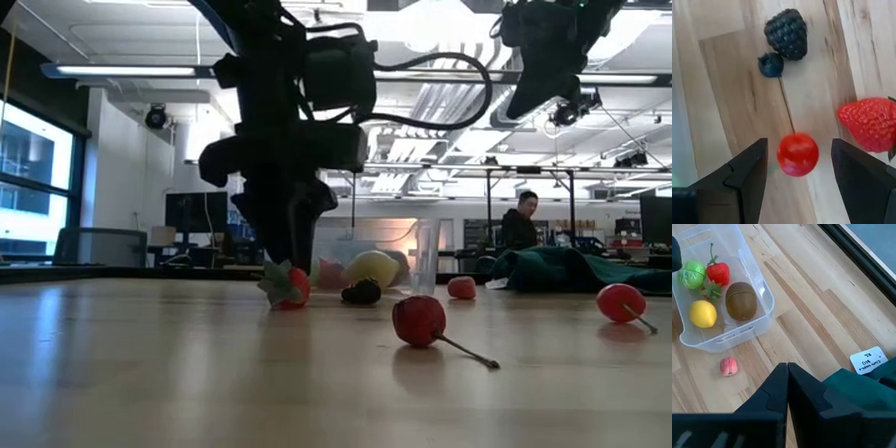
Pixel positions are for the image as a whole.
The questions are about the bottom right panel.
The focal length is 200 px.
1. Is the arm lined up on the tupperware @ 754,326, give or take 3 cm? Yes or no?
No.
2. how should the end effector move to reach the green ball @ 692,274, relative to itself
Head 14.6 cm to the left, 3.3 cm up and 27.6 cm forward.
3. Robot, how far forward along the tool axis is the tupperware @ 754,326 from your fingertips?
About 21.5 cm along the axis.
